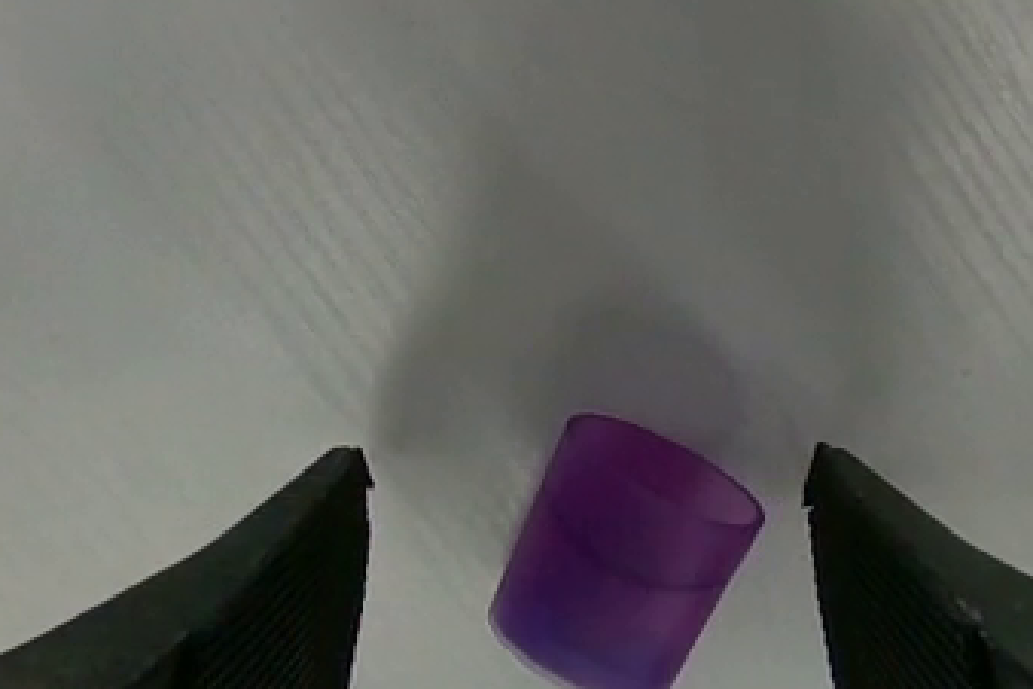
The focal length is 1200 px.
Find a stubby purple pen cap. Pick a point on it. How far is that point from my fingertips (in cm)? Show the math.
Where the fingertips would meet: at (584, 478), depth ≈ 14.9 cm
Stubby purple pen cap: at (638, 535), depth ≈ 14.4 cm
Ahead = object depth − fingertip depth = 14.4 − 14.9 = -0.5 cm
Right of the fingertips ≈ 0.7 cm
Down from the fingertips ≈ 0.6 cm
Straight-line distance = √(ahead² + right² + down²) = √((-0.5)² + 0.7² + 0.6²) = 1.0 cm
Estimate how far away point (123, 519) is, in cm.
16.5
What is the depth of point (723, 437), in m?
0.153
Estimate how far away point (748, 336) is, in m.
0.148
